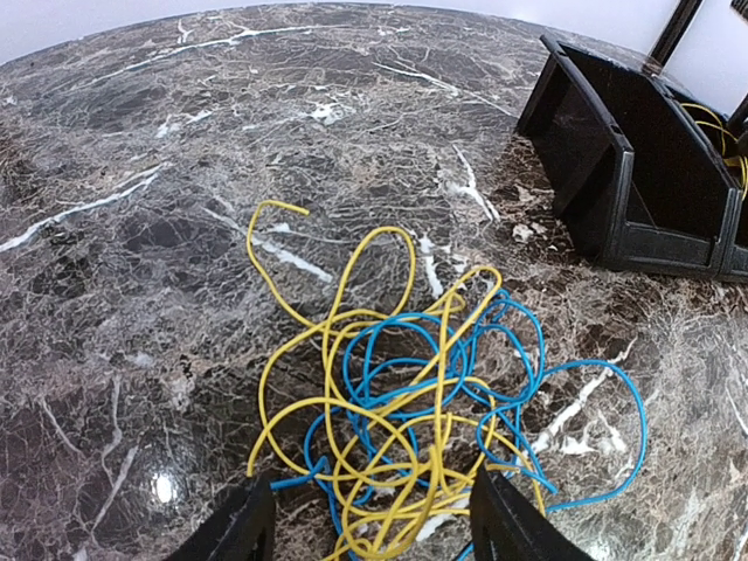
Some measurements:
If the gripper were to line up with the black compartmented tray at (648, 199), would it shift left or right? Right
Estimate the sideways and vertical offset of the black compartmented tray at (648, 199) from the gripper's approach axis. Right 23.0cm, up 4.0cm
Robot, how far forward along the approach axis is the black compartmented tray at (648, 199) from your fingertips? 21.2cm
